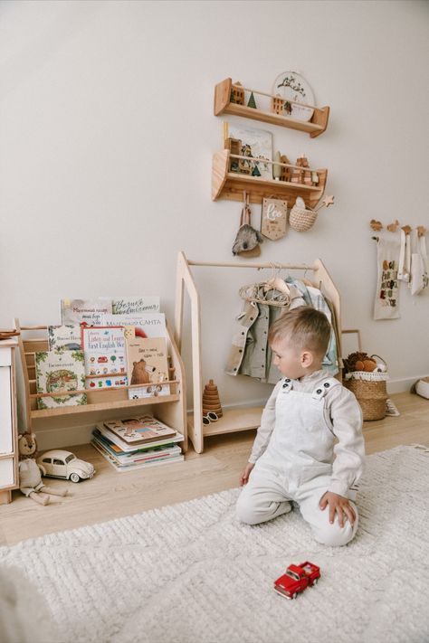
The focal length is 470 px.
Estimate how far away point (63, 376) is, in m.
1.883
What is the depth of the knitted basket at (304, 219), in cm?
260.9
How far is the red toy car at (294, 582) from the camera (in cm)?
111.2
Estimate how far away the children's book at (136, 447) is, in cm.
195.9
